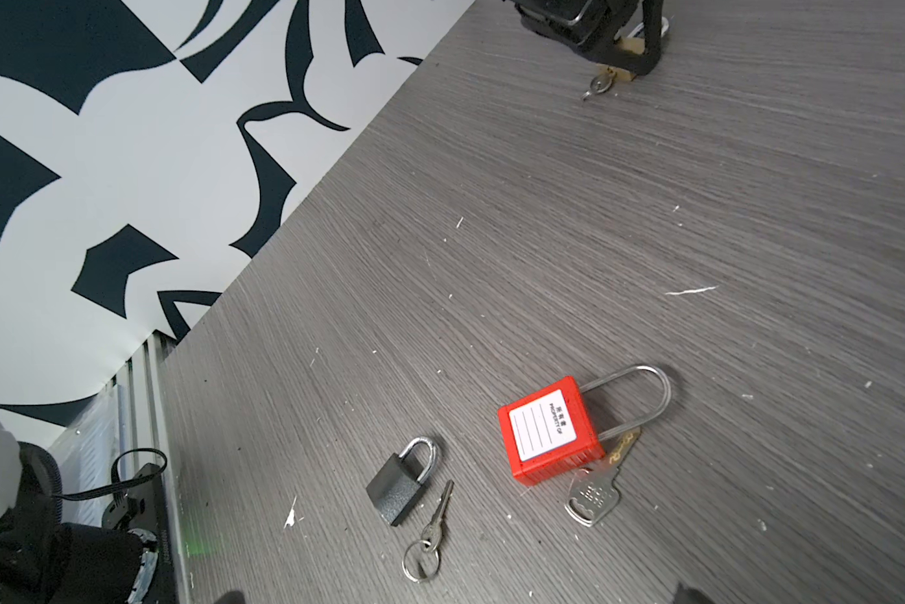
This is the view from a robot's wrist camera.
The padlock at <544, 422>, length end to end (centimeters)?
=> It's 9.0 cm long.
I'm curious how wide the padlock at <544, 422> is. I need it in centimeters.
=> Probably around 4.0 cm.
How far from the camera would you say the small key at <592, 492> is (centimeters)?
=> Close to 21.6 cm.
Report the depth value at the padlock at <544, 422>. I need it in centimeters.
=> Approximately 22.5 cm.
